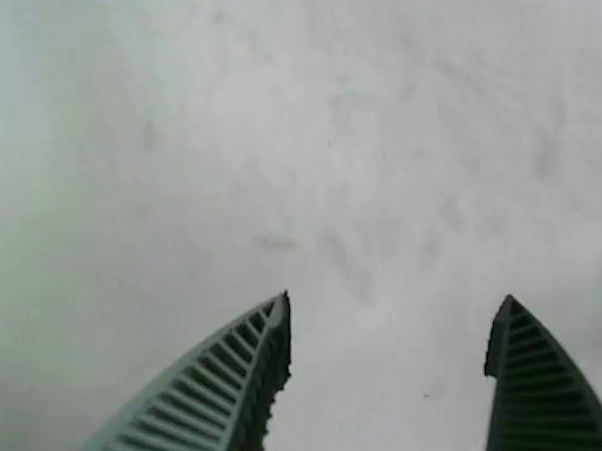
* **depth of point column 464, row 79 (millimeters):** 162
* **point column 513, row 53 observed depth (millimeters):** 160
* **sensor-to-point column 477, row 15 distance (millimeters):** 162
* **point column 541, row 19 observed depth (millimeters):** 158
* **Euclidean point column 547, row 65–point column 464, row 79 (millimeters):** 25
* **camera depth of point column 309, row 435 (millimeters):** 164
